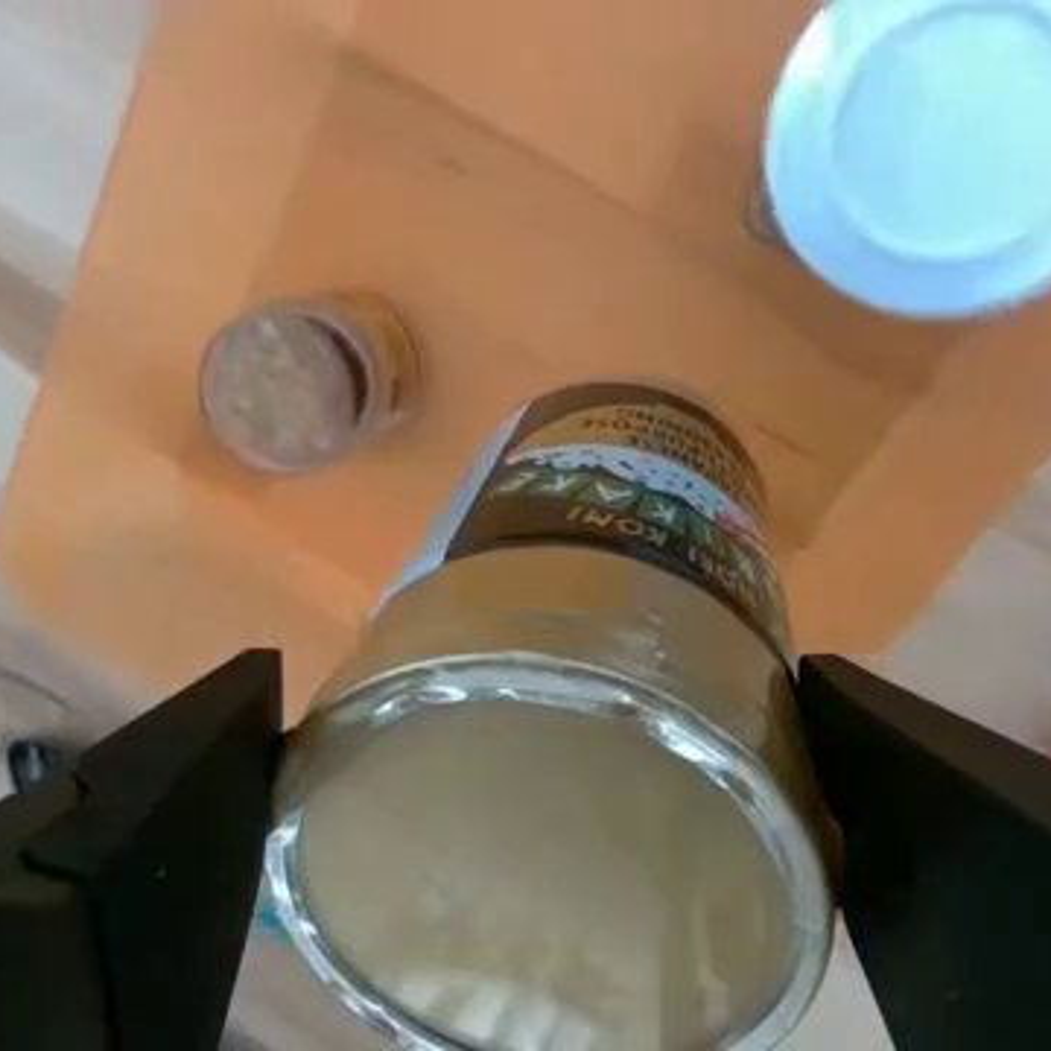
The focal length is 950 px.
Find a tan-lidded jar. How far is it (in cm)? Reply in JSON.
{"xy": [550, 865], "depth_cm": 9.2}
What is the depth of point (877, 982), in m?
0.086
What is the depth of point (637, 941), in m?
0.092
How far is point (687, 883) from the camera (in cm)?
8.9
